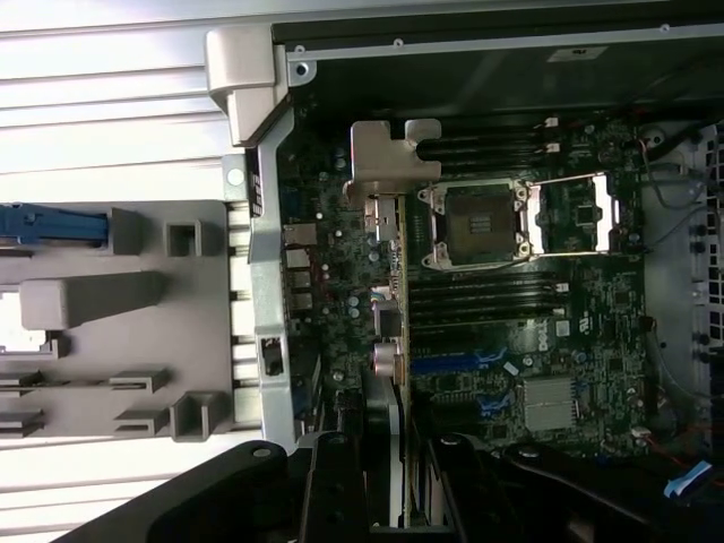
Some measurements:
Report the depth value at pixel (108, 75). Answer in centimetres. 38 centimetres
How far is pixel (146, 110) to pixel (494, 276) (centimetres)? 33 centimetres
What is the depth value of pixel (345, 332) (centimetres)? 38 centimetres
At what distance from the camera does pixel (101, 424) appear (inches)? 15 inches
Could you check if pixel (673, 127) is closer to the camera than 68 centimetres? yes
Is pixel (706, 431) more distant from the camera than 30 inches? no
